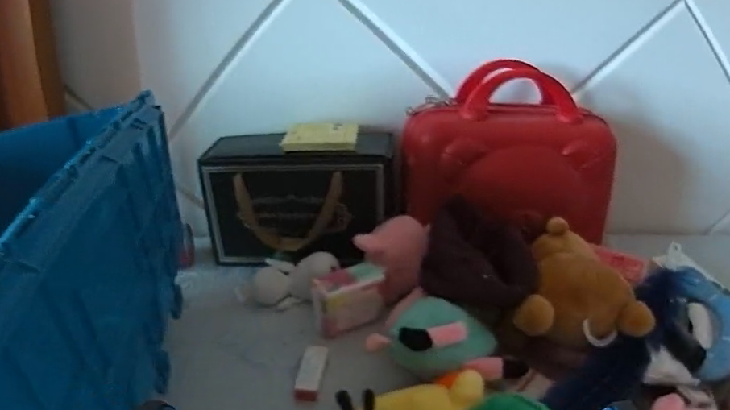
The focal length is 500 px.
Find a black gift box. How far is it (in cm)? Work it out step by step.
Position in the image: (294, 209)
Edges: (201, 197), (398, 190)
Size in pixels = sqrt((398 - 201)**2 + (197 - 190)**2) = 197 px
True size ~ 28.9 cm
Distance from the camera = focal length * true size / size in pixels = 500 * 28.9 / 197 = 73.4 cm
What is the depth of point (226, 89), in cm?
72.8
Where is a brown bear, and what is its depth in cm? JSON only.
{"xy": [575, 288], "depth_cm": 46.3}
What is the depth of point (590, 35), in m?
0.68
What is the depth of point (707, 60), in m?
0.69
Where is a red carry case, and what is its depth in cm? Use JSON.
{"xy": [512, 169], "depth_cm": 62.0}
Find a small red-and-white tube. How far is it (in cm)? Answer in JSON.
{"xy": [313, 370], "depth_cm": 55.0}
